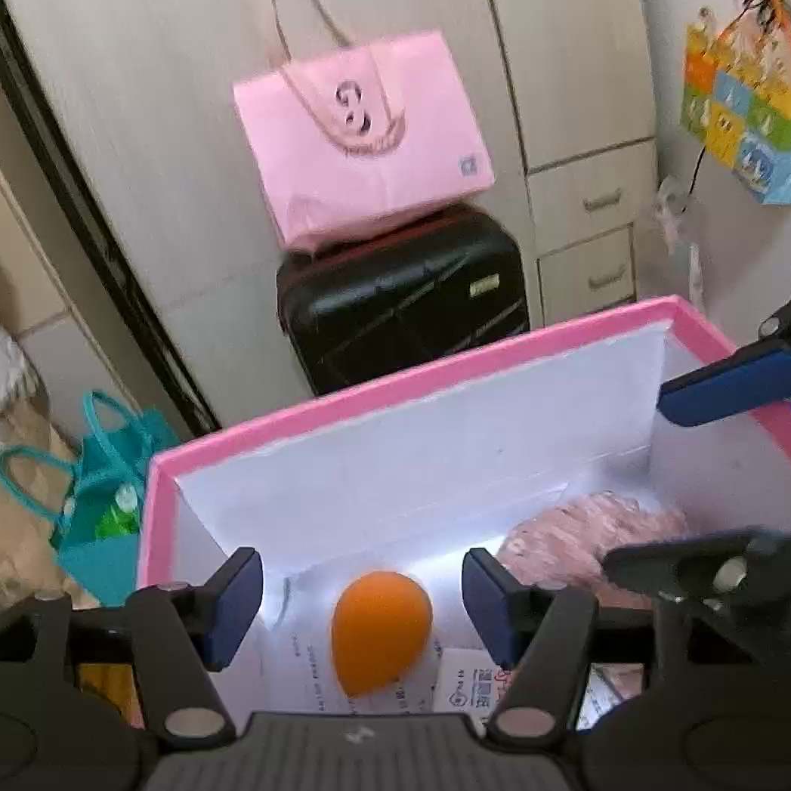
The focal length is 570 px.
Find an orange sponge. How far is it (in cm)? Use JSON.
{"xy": [381, 634], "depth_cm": 22.1}
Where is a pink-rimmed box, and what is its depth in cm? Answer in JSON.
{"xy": [410, 385], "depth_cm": 19.2}
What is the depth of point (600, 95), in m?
0.850
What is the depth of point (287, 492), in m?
0.214
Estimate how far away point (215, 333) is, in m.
0.947
